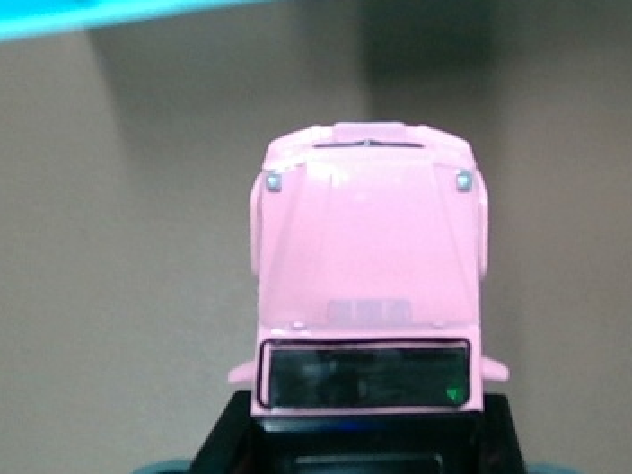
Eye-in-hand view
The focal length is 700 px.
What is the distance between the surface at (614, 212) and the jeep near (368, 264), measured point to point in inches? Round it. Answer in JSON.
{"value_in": 8}

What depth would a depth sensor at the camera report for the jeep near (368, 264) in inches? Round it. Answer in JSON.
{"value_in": 6}

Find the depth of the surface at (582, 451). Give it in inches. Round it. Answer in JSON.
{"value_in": 13}

